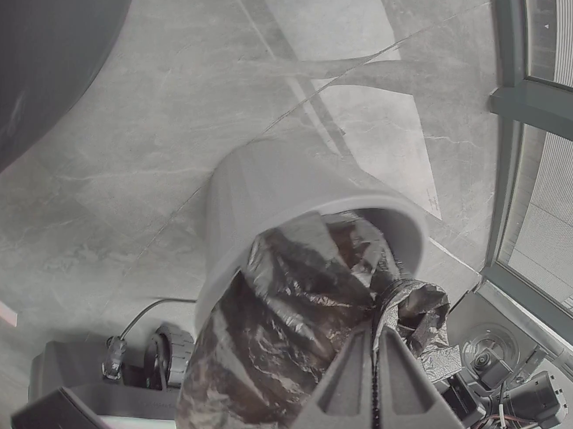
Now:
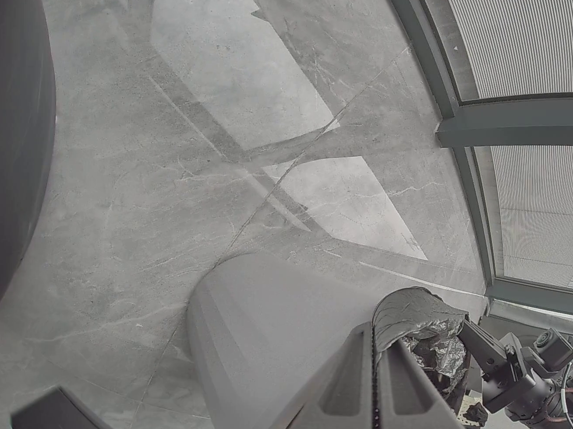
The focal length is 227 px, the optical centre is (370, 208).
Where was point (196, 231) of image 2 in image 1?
[240, 109]
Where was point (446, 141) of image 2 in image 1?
[498, 107]
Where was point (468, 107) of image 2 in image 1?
[532, 83]
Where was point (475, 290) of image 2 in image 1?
[472, 264]
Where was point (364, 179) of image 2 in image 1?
[404, 111]
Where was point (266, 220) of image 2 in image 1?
[303, 117]
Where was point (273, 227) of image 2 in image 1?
[308, 126]
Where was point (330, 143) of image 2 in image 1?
[382, 67]
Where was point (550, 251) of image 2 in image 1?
[556, 259]
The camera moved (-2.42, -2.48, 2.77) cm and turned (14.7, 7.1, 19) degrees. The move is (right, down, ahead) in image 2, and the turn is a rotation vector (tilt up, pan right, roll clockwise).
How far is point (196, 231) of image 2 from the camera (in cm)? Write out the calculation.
Match in image 1: (240, 109)
Lens distortion: too large to triangulate
Depth ~ 23.5 cm
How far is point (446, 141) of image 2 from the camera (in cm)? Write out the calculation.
Match in image 1: (498, 107)
Lens distortion: too large to triangulate
Depth ~ 69.2 cm
